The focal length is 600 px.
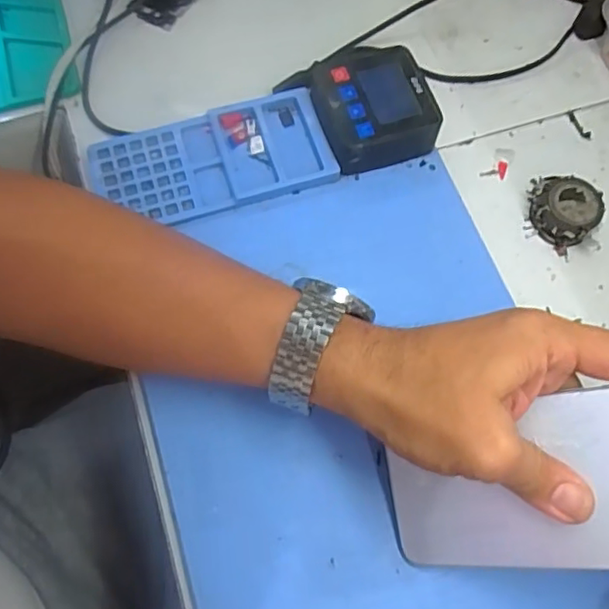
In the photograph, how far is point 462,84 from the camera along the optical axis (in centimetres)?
42.5

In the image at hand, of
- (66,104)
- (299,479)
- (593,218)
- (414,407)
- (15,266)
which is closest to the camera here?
(414,407)

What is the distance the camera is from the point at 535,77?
1.414 feet

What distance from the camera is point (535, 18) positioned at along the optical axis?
1.470 feet

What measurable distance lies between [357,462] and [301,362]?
0.267 ft

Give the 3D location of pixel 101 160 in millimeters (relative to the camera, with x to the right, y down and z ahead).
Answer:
(-132, -93, 382)

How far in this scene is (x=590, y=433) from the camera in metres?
0.265

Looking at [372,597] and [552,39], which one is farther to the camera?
[552,39]

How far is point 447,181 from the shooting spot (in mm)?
394

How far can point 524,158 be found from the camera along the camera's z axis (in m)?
0.406

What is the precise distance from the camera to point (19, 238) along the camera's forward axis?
0.943 ft

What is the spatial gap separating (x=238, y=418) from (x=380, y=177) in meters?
0.179

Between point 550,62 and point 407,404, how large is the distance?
1.053ft

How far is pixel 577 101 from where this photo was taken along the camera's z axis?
42.7cm

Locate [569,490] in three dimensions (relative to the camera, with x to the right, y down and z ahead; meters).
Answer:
(0.114, 0.079, 0.260)

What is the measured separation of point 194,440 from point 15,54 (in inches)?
12.39

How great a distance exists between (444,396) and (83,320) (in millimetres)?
176

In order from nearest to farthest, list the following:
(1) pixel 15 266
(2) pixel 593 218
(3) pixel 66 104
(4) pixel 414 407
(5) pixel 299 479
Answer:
(4) pixel 414 407, (1) pixel 15 266, (5) pixel 299 479, (2) pixel 593 218, (3) pixel 66 104

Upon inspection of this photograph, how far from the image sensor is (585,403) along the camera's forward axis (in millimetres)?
266

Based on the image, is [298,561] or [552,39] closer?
[298,561]

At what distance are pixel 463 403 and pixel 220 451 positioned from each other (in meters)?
0.140

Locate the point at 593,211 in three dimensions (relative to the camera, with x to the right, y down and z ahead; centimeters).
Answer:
(18.0, -5.8, 36.9)

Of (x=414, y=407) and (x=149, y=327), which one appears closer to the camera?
(x=414, y=407)
